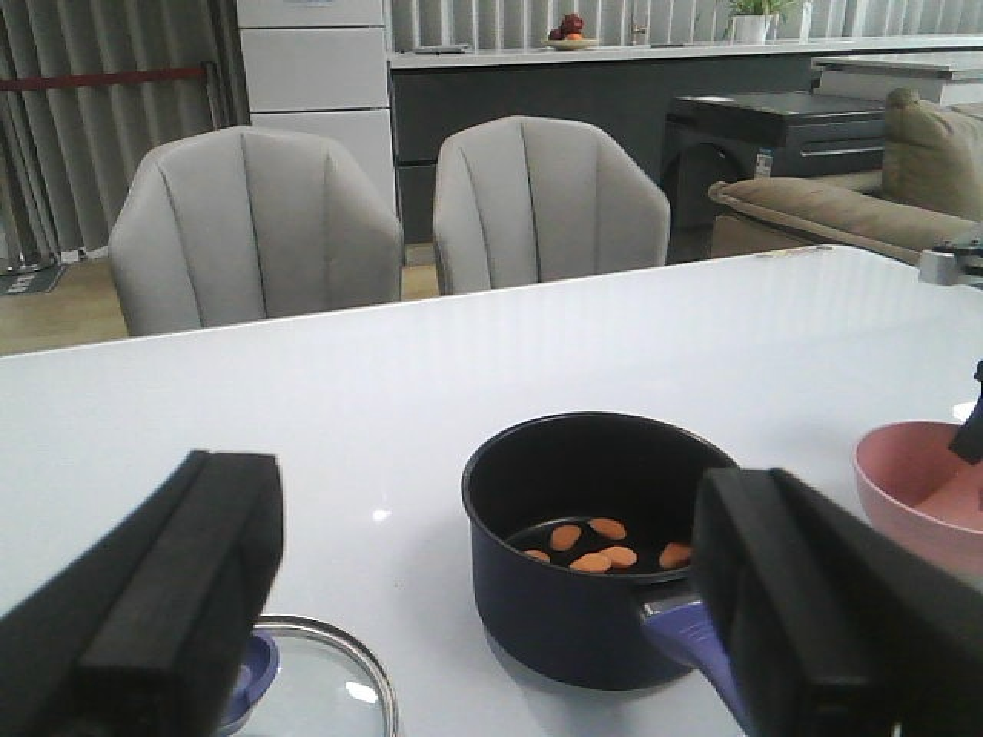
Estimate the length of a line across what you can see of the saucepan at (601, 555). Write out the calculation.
Real size: about 17.6 cm
Endpoints: (596, 414), (607, 688)
Apparent size = sqrt((607 - 596)^2 + (688 - 414)^2) = 274 px
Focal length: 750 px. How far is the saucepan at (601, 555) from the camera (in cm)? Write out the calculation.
Depth = focal length * real size / apparent size = 750 * 17.6 / 274 = 48.2 cm
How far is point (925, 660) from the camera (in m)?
0.069
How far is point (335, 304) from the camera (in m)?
1.400
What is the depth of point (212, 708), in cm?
8.3
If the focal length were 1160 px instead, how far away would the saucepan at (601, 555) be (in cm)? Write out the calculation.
Depth = focal length * real size / apparent size = 1160 * 17.6 / 274 = 74.5 cm
